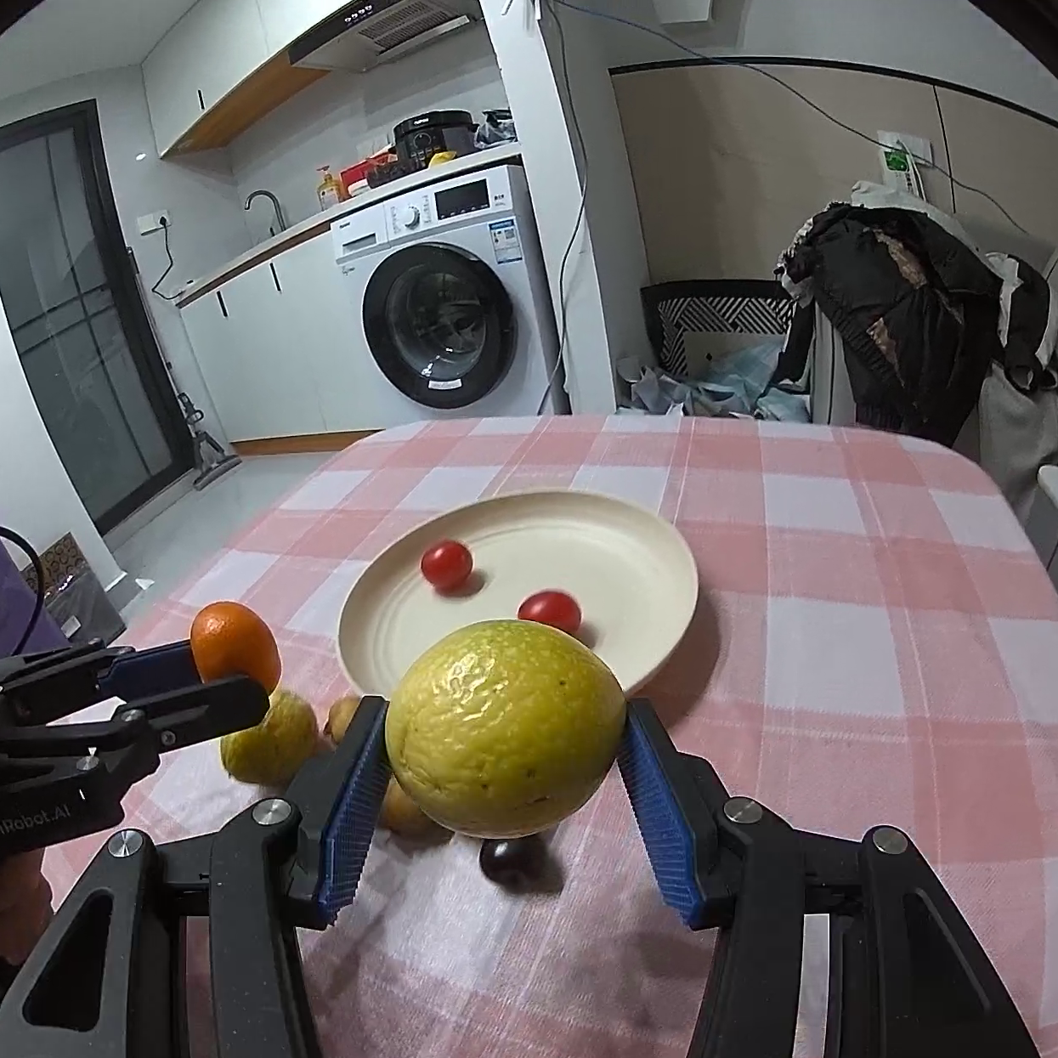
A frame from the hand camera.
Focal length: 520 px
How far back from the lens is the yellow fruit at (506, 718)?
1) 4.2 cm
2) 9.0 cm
2)
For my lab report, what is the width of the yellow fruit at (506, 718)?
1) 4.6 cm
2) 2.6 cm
1)
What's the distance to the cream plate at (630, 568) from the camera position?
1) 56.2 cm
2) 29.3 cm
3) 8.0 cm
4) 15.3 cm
2)
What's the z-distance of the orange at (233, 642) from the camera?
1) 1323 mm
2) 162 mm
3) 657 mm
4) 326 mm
2)
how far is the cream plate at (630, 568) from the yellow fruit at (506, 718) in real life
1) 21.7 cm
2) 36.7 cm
1)
